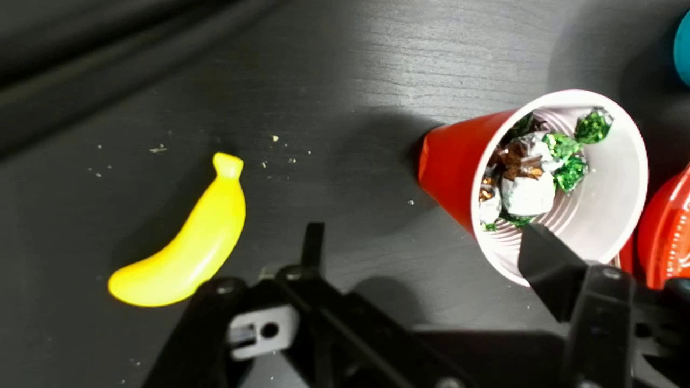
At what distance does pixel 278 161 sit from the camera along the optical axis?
23.2cm

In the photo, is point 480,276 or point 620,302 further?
point 480,276

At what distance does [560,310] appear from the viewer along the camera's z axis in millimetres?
133

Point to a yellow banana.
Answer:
(188,242)

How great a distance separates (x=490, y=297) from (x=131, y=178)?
0.242 meters

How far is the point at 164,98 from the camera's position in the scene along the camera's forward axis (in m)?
0.214

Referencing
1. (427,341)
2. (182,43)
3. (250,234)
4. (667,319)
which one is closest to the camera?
(427,341)

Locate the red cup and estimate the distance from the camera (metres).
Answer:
(459, 167), 0.161 metres

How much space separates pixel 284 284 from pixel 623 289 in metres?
0.094

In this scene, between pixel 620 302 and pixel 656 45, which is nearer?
pixel 620 302

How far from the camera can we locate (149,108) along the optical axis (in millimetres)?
213

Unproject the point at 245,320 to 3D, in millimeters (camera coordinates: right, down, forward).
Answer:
(-28, 34, 108)

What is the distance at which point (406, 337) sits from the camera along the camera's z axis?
8.4cm

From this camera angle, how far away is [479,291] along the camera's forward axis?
10.86 inches

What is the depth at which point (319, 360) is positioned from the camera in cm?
10.0

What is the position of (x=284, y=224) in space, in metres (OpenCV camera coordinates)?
(-0.039, 0.018, 0.240)

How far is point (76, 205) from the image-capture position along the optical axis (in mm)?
216

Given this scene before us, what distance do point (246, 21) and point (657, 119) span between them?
0.281 meters

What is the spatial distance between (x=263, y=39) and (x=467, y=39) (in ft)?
0.395
